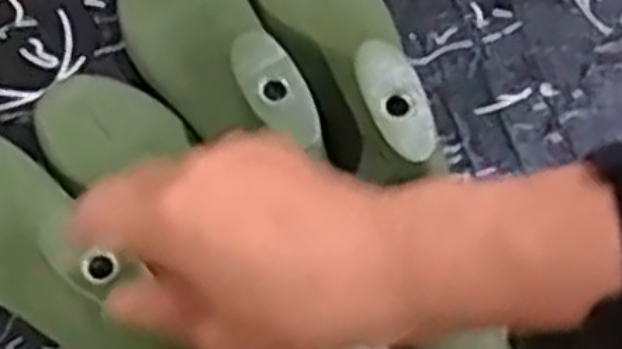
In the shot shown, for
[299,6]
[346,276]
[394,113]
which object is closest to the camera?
[346,276]

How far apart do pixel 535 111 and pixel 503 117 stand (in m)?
0.018

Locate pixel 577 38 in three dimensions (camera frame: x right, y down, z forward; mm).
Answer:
(149, -76, 590)

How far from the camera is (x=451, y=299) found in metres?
0.316

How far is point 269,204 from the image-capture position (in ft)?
1.098

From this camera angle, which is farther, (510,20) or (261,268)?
(510,20)

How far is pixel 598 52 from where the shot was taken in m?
0.586

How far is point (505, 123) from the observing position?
56.5 centimetres

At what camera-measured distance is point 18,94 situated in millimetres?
579

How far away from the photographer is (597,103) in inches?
22.38

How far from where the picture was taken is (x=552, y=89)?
574mm

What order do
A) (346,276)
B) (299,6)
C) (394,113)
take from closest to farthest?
(346,276), (394,113), (299,6)

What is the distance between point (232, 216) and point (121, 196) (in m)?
0.047

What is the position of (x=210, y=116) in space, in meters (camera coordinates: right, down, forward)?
(-0.052, -0.030, 0.537)

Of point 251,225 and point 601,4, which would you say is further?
point 601,4

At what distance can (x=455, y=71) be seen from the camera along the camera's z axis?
579 millimetres

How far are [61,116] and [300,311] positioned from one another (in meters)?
0.257

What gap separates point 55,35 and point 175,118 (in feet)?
0.342

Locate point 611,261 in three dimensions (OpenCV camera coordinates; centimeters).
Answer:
(8.7, 2.5, 30.6)

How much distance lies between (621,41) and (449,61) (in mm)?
96

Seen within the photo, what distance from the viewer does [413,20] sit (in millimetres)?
597

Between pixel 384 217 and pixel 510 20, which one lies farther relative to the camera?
pixel 510 20
